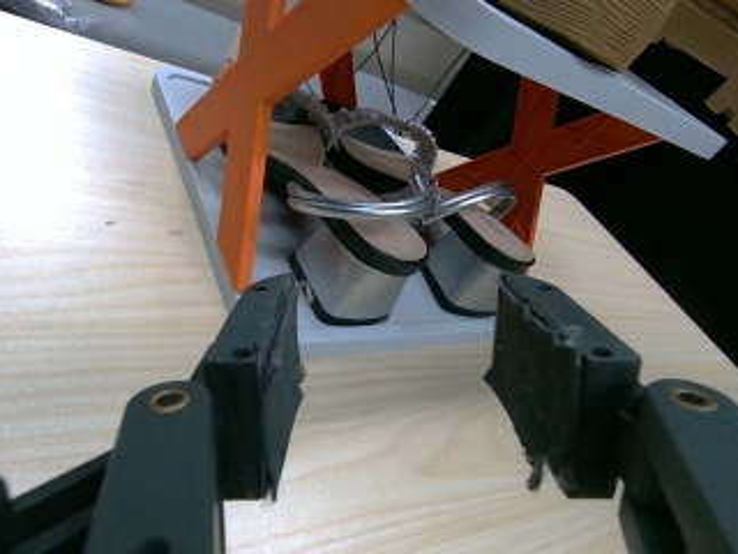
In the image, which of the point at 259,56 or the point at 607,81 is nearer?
the point at 607,81

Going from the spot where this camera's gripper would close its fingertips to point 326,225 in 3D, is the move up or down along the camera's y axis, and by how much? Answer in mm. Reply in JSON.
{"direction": "up", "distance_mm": 34}

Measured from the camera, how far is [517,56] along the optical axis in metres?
0.161

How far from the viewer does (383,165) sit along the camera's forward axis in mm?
400

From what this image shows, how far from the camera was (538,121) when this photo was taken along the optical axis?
0.377 metres

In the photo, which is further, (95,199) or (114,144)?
(114,144)

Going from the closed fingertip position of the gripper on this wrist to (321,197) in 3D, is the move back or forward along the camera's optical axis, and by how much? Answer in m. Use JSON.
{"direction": "forward", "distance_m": 0.105}

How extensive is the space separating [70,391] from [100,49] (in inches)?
11.38

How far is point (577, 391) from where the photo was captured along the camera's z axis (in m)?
0.073

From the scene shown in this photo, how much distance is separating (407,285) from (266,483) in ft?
0.832

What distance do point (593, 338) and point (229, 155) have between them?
216mm

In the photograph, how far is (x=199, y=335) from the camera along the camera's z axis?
8.98 inches

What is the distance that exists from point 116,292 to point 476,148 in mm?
1393

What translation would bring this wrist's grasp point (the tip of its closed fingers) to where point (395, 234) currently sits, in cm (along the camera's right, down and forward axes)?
(0.7, -3.0, 14.6)

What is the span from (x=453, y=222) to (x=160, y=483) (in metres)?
0.286

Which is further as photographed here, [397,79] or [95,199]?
[397,79]

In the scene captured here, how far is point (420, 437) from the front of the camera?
0.840 feet

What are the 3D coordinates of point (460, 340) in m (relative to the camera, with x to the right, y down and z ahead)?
(0.059, 0.041, 0.325)

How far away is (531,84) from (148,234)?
0.295m

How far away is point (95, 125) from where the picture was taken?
0.296 metres

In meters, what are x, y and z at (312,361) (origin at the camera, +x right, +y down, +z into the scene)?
(-0.029, 0.043, 0.253)

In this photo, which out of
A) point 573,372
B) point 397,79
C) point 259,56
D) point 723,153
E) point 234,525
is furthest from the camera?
point 397,79

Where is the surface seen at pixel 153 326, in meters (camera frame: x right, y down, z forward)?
(-0.095, 0.022, 0.219)

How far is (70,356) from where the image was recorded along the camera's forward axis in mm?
189

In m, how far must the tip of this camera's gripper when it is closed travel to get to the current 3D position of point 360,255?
0.133

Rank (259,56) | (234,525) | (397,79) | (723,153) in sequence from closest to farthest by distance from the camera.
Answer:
1. (234,525)
2. (259,56)
3. (723,153)
4. (397,79)

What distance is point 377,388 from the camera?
0.263 m
